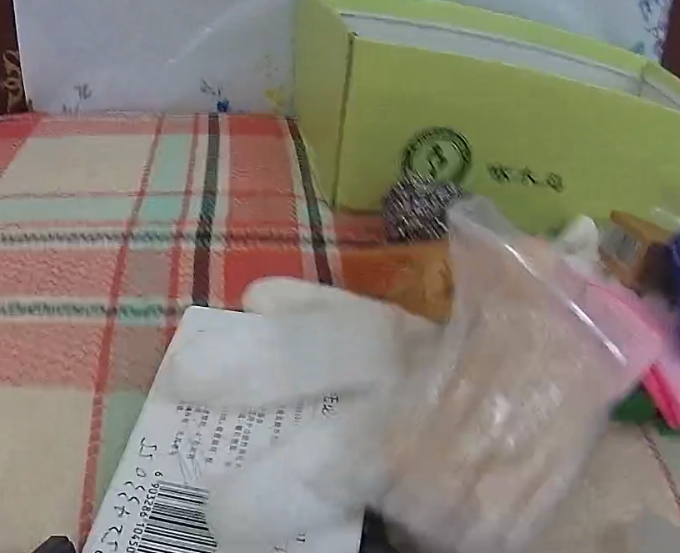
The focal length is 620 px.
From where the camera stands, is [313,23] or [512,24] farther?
[512,24]

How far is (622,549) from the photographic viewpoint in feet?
0.57

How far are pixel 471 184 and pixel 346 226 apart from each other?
2.68 inches

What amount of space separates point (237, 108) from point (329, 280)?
0.711 ft

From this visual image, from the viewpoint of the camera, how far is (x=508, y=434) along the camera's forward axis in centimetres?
16.3

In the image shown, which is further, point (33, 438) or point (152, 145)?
point (152, 145)

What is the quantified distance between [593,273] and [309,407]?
0.16 metres

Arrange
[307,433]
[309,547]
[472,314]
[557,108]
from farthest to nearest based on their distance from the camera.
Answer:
[557,108] → [472,314] → [307,433] → [309,547]

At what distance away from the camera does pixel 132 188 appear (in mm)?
296

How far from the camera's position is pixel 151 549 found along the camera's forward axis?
121 millimetres

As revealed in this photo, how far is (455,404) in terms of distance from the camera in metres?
0.16

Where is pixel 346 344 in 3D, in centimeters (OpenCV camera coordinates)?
(0.2, 2.0, 18.4)

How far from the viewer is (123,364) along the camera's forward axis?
7.85 inches

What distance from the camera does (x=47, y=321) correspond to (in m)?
0.21

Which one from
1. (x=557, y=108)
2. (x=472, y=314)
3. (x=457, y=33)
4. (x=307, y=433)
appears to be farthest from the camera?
(x=457, y=33)

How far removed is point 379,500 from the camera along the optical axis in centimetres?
14.5

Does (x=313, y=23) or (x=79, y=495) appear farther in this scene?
(x=313, y=23)

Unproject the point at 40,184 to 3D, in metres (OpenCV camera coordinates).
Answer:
(-0.150, -0.052, 0.291)

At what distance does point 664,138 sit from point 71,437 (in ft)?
1.04

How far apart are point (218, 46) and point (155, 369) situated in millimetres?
273

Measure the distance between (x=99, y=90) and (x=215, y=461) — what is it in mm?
337

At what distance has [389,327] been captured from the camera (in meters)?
0.19

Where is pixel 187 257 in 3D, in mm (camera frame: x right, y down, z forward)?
(-63, -9, 254)
